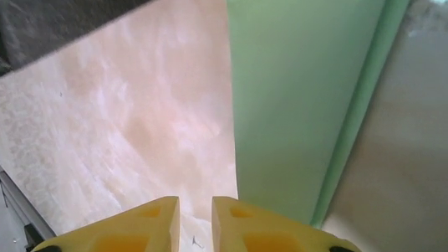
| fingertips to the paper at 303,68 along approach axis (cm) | 1.3 |
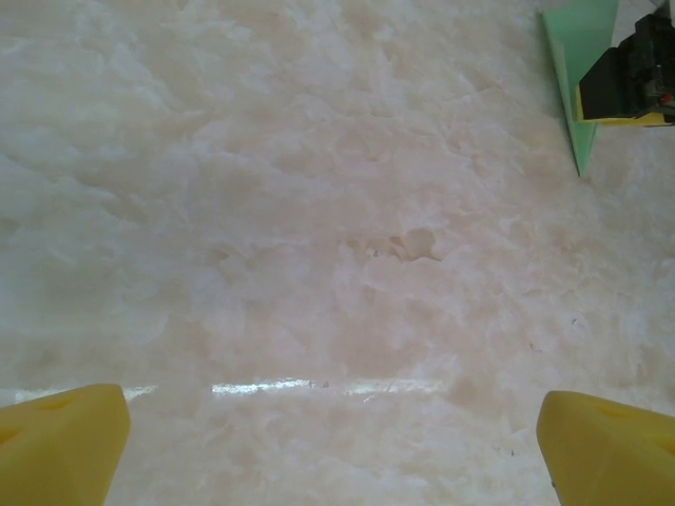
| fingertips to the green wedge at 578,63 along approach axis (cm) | 32.7 |
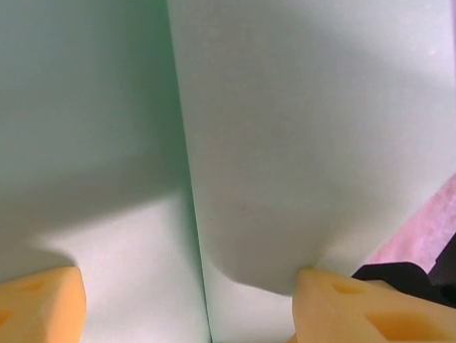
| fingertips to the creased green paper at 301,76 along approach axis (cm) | 1.0 |
